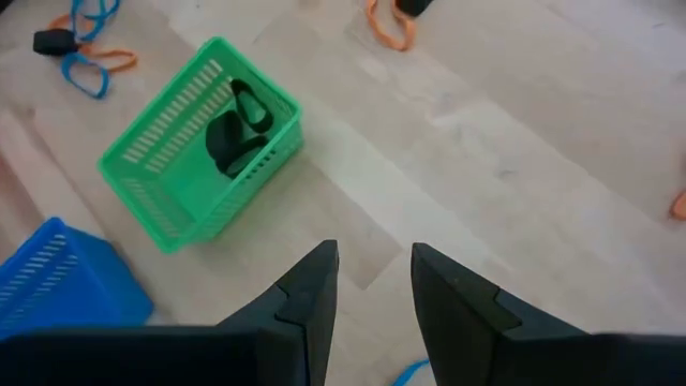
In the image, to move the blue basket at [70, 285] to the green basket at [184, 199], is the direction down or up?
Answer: up
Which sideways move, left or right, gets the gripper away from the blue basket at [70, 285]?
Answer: right
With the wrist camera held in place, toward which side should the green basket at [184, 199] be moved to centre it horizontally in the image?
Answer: right
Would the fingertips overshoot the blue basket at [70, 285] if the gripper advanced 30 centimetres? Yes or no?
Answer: yes
